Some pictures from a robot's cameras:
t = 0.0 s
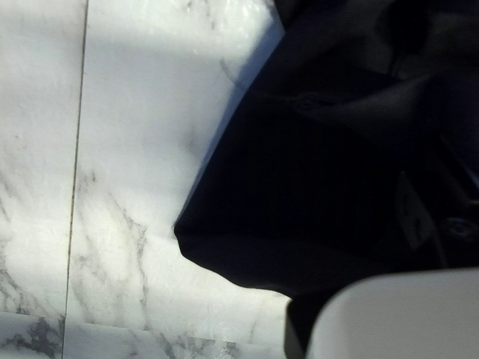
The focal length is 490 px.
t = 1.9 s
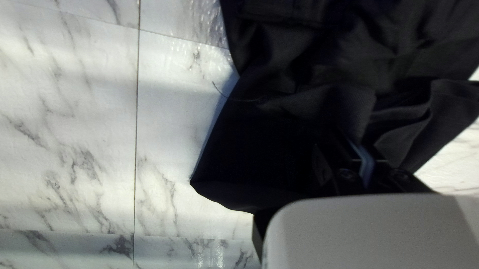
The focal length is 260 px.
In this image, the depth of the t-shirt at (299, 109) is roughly 8 inches.
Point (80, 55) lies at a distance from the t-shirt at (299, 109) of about 6 inches.
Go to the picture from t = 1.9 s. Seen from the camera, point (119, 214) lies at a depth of 13 inches.
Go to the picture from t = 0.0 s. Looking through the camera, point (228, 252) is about 11 inches away.
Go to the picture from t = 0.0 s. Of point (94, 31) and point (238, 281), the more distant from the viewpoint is point (238, 281).
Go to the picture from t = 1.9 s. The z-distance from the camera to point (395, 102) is 8 inches.
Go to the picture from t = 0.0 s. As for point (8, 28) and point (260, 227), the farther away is point (260, 227).
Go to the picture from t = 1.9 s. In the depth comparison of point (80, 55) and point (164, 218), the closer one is point (80, 55).
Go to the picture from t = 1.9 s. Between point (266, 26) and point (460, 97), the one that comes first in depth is point (266, 26).
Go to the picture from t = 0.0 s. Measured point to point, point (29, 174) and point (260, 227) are 5 inches apart.
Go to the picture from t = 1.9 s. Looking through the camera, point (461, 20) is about 6 inches away.
